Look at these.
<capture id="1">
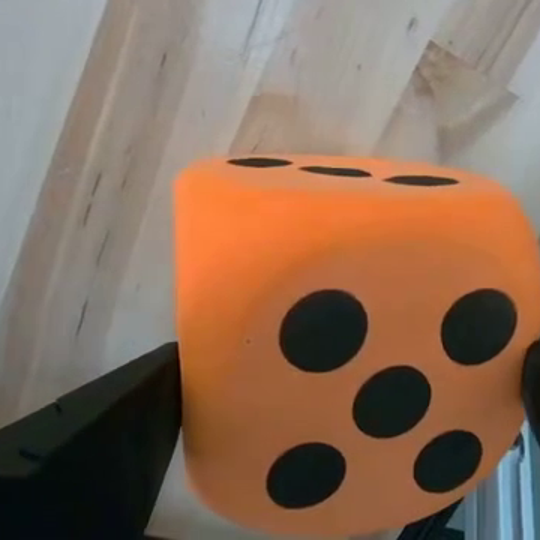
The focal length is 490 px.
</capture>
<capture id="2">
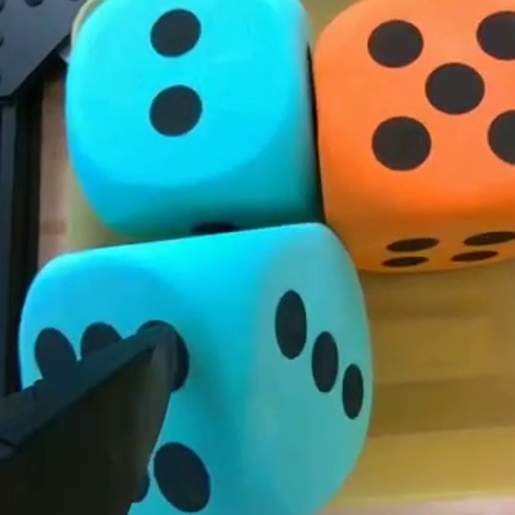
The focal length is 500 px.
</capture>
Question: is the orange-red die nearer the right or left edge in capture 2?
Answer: Right.

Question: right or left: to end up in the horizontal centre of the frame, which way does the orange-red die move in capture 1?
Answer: Left.

